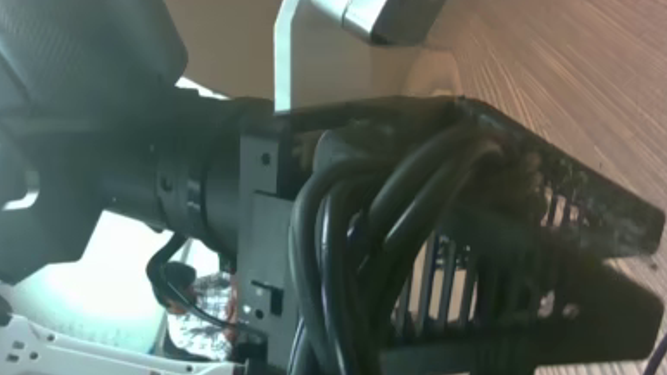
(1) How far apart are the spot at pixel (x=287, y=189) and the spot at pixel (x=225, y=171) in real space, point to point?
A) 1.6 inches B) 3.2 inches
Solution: A
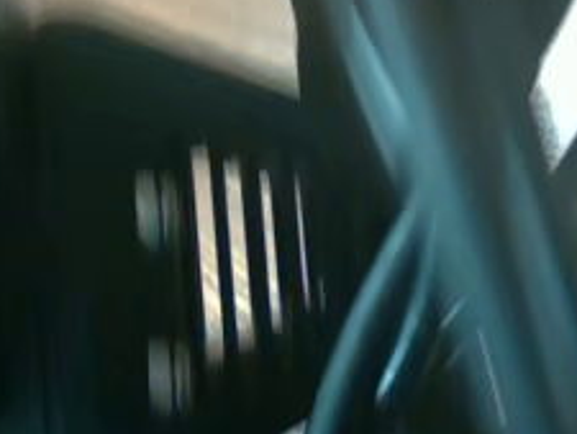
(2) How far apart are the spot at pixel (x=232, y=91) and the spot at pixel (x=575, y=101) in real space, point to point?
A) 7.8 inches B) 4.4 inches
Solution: A
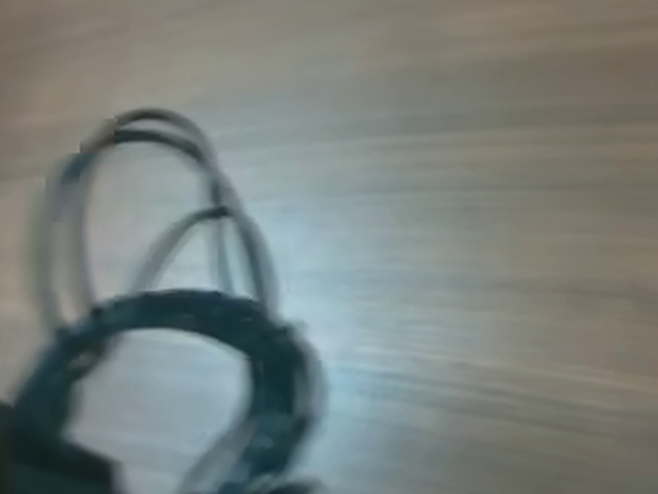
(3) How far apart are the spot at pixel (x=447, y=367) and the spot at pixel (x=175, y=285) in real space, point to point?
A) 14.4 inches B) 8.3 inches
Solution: B
